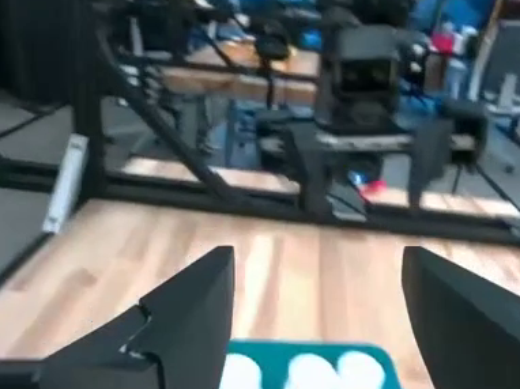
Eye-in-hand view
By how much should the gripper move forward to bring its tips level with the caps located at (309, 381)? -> I'd say 6.9 inches.
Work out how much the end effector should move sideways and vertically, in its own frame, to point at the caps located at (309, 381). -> It's 0.3 inches to the right and 7.9 inches down in the gripper's frame.
